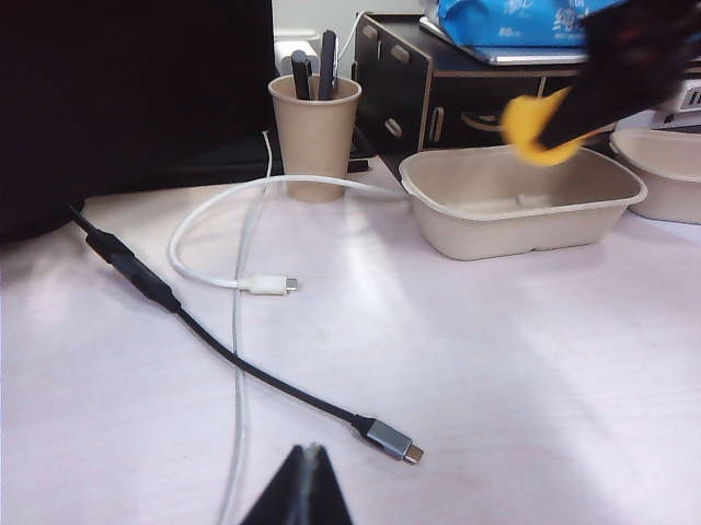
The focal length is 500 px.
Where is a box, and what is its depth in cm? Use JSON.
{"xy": [515, 201], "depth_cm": 45.2}
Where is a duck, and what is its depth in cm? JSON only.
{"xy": [531, 123], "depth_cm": 31.9}
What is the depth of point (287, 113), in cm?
39.4
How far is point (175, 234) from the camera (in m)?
0.376
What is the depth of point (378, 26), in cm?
48.2
